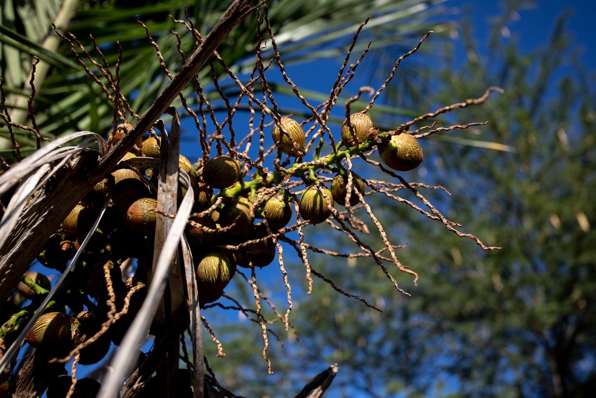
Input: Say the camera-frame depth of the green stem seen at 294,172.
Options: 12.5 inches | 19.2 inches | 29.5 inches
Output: 29.5 inches
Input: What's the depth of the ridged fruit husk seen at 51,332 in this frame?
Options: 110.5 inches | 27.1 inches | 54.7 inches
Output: 27.1 inches
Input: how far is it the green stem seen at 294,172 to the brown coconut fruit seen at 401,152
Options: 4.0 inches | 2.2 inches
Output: 4.0 inches
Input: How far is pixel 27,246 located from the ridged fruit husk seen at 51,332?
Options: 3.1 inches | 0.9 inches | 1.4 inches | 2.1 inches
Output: 3.1 inches
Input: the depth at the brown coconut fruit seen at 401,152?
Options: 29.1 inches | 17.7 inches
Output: 29.1 inches
